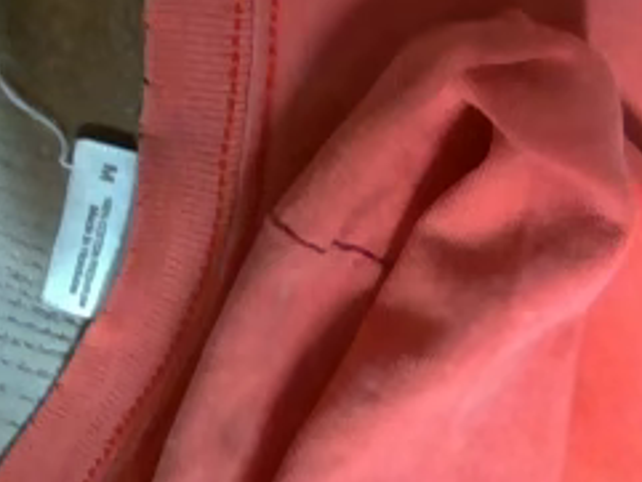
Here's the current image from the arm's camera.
Relative to the camera, the doubled-over sleeve @ [427, 414] sits at a depth of 15.6 cm.
Relative to the camera, the spot at pixel [400, 427] sits at a depth of 15.5 cm.
Relative to the camera, the spot at pixel [571, 235] sits at a depth of 15.2 cm.
Relative to the camera, the spot at pixel [483, 123] sits at a depth of 15.4 cm.
Relative to the camera, the spot at pixel [326, 294] sits at a depth of 15.8 cm.
Relative to the camera, the spot at pixel [59, 131] sits at a depth of 14.9 cm.
